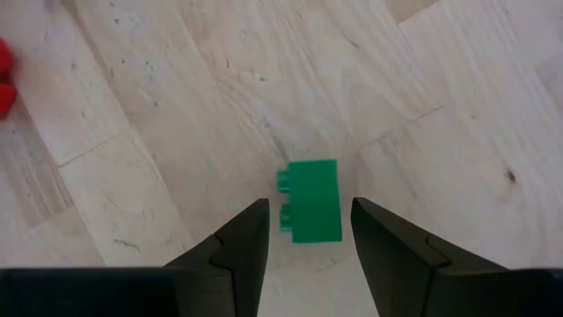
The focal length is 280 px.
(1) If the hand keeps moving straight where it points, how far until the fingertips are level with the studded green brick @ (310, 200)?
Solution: 1.2 centimeters
